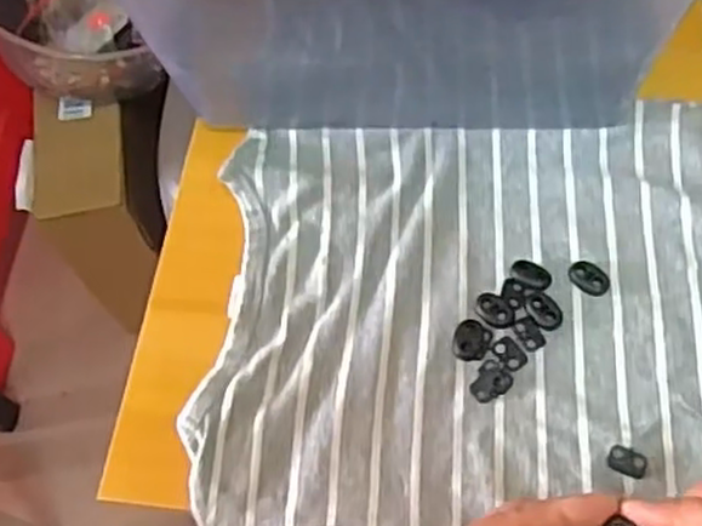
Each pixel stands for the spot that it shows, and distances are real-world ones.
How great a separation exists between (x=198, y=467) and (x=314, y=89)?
22.5 centimetres

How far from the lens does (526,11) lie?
53.4 centimetres

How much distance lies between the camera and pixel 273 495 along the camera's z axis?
0.434 m

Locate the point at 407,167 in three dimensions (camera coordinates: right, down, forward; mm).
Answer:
(33, -54, 511)

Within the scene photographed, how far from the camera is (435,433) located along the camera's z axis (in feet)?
1.452

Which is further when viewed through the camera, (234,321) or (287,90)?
(287,90)

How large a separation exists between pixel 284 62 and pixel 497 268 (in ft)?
0.578

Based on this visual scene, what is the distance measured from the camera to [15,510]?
95.7 cm

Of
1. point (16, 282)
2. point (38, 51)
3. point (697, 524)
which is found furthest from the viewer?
point (16, 282)

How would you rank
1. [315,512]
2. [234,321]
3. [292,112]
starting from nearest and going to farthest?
[315,512], [234,321], [292,112]

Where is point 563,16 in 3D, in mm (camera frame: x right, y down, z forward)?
(127, -147, 532)

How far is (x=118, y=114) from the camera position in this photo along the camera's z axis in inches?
33.48

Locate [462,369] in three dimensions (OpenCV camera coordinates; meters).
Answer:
(0.057, 0.054, 0.455)

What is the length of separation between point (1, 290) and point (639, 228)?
30.74 inches

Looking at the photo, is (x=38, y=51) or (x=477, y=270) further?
(x=38, y=51)

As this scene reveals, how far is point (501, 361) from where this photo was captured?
0.454 metres

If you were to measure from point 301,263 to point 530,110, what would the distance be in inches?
6.34

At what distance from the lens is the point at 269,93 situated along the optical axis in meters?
0.527

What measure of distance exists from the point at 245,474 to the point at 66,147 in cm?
51.4

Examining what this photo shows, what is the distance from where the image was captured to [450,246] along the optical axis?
487 millimetres

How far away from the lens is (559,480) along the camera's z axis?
0.426 meters

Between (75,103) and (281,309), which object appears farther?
(75,103)

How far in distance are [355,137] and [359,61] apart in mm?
46
